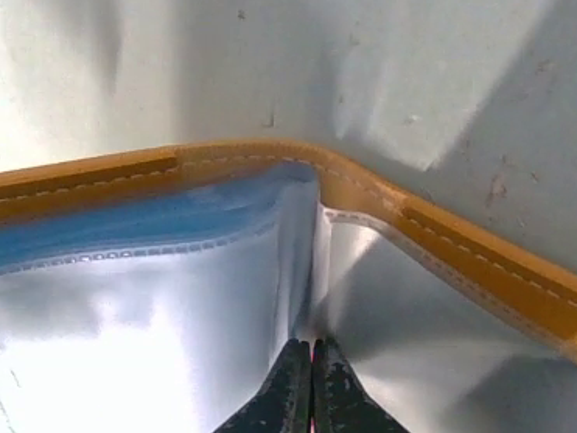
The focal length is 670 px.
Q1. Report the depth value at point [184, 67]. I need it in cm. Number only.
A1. 13.0

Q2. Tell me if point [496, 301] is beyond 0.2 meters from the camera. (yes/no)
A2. No

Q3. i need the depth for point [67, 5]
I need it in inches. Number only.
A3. 5.6

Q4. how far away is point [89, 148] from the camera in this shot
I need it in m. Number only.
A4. 0.165

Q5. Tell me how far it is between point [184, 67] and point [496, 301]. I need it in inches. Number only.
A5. 2.8

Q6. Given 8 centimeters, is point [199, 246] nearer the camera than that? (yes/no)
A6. No

